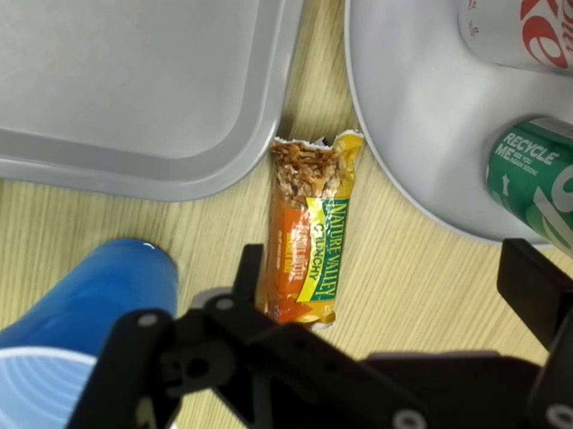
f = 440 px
In the real scene, the spot at 148,139 and the spot at 145,368 are separated by 0.165 meters, point to point.
As far as I can tell, the spot at 6,236 is 0.251 meters from the camera.
The range from the camera to the spot at 512,45 is 0.177 meters.
Between the spot at 34,248 and the spot at 145,368, the more distant from the lens is the spot at 34,248.
The z-distance from the camera to the spot at 148,139 is 0.233 meters.
The distance between the lens and the spot at 423,41 is 0.224 meters.
